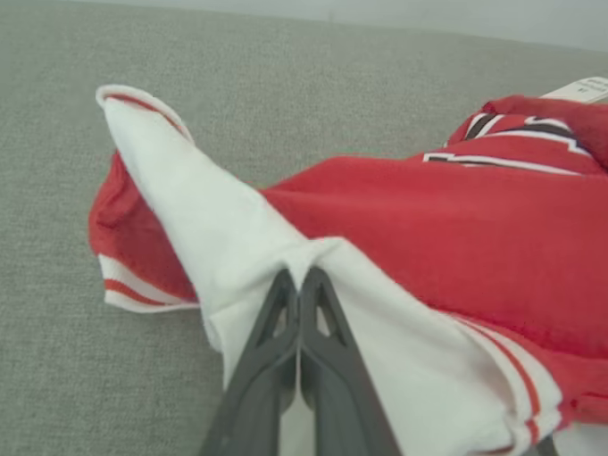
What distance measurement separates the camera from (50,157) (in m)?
0.200

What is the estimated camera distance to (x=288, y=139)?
0.225 metres

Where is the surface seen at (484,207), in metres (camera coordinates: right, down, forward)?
(0.053, -0.006, 0.131)

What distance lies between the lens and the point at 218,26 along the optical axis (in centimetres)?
30.5

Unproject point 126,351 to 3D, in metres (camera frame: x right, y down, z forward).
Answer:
(-0.062, 0.043, 0.149)

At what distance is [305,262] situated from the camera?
9.8 cm

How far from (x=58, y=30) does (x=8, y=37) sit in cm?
3.0

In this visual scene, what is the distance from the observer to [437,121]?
0.247m

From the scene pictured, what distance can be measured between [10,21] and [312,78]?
20.8cm

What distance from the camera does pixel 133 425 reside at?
13.7 centimetres

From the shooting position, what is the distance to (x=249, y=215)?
0.110m

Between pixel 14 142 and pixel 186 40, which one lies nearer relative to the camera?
pixel 14 142

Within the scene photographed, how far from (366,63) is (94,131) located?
0.170 meters

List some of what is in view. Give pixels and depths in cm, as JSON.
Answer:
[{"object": "white sleeve", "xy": [206, 211], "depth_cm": 11.1}, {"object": "jersey", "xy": [528, 265], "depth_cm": 12.5}]

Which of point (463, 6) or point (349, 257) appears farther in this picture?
point (463, 6)

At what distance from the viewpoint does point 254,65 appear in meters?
0.269
